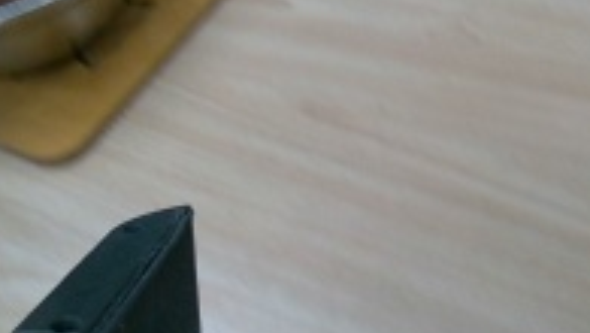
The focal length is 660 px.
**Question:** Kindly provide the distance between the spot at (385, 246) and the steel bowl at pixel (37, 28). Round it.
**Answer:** roughly 6 in

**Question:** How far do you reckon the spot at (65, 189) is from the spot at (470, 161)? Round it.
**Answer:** roughly 6 in

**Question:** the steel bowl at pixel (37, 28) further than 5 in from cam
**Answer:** yes

